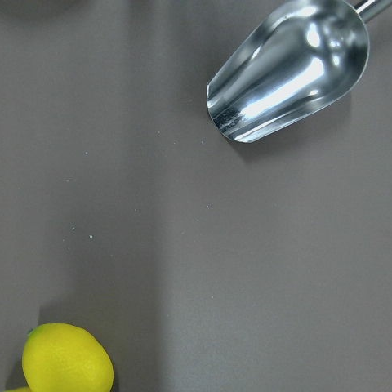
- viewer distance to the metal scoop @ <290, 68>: 34.5 cm
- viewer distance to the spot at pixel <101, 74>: 37.3 cm
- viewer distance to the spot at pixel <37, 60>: 37.5 cm
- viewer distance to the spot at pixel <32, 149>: 37.3 cm
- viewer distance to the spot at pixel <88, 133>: 37.2 cm
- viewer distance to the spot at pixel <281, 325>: 36.2 cm
